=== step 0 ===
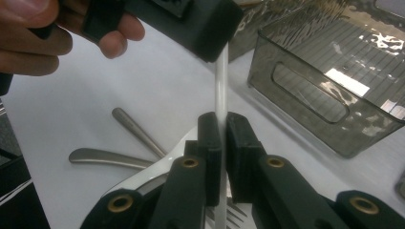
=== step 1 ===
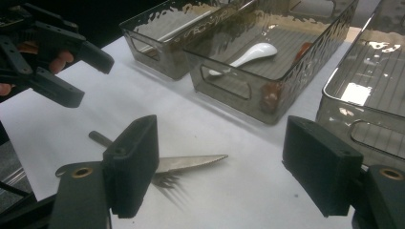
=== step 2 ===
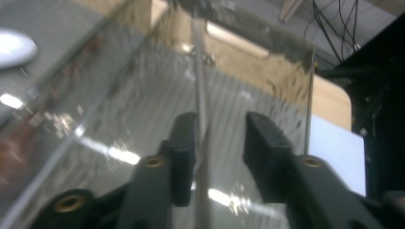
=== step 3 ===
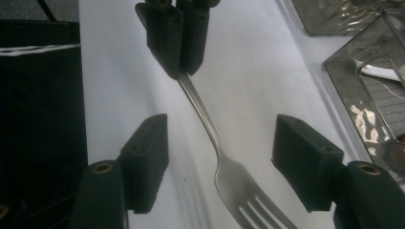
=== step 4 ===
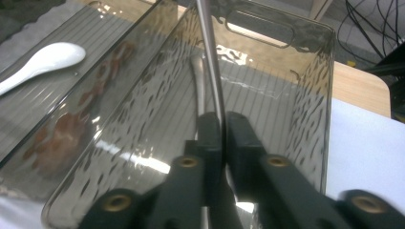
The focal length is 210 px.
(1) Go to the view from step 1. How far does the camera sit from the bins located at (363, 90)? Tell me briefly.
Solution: The depth is 0.287 metres.
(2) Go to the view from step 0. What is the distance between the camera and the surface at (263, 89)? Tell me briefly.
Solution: About 0.258 metres.
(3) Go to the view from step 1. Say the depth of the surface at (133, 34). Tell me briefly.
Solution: 0.378 metres, roughly.
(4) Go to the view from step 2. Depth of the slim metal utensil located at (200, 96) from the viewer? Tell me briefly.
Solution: Around 0.246 metres.
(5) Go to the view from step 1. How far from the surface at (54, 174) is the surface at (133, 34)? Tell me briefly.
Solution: Straight line: 0.262 metres.
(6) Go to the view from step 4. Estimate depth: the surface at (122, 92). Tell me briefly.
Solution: It's 0.220 metres away.
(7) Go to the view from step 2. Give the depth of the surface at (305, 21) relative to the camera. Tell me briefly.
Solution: Roughly 1.513 metres from the viewpoint.
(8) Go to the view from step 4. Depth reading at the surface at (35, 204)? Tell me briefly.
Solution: Approximately 0.183 metres.
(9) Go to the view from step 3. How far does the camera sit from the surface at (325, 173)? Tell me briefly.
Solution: 0.068 metres from the camera.
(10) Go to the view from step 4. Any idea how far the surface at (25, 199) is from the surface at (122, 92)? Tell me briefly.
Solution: Looks like 0.128 metres.
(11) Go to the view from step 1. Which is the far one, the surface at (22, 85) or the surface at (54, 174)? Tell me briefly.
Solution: My answer is the surface at (54, 174).
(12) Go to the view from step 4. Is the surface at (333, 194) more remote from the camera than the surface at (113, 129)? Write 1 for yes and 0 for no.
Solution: 1
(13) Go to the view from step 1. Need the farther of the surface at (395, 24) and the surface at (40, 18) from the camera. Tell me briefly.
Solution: It's the surface at (395, 24).
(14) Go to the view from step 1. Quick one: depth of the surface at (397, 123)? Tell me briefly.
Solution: Looks like 0.166 metres.
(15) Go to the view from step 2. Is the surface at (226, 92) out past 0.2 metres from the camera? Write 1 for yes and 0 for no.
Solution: 1
